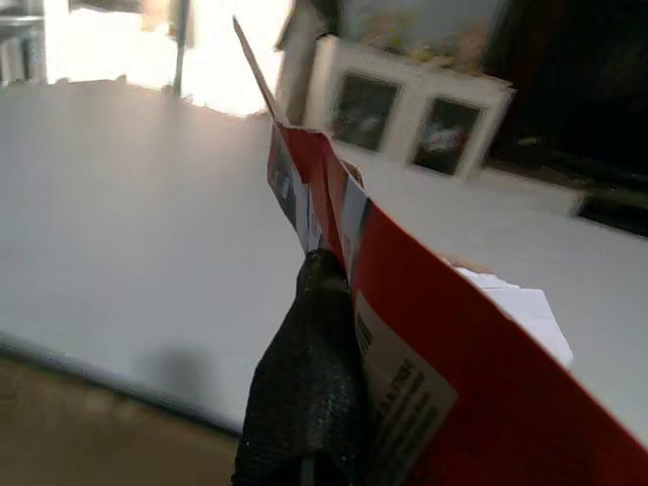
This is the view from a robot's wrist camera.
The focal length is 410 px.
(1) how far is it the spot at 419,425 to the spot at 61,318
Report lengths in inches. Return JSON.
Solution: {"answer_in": 10.8}
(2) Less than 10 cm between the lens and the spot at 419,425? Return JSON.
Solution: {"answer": true}
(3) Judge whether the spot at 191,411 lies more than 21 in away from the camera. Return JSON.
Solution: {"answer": false}
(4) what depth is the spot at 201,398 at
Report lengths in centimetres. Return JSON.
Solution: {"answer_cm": 23.5}
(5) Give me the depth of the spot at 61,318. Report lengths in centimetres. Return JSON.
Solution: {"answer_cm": 26.1}
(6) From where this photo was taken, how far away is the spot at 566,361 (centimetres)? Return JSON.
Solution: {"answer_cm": 9.8}
